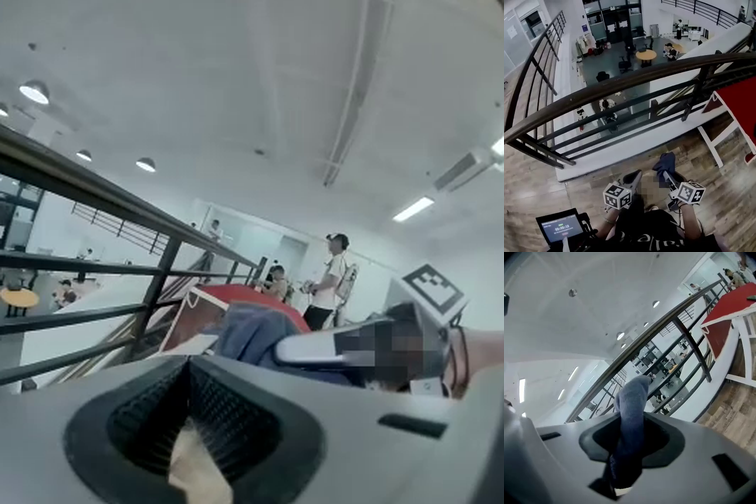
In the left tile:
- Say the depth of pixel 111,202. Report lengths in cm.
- 51.3 centimetres.
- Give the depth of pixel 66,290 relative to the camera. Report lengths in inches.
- 149.2 inches.
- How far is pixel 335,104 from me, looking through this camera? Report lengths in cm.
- 315.4 centimetres.
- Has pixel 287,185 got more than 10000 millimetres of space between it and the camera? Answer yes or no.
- No.
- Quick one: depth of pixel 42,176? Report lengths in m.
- 0.293 metres.
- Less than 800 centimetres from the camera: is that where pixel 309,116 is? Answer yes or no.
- Yes.
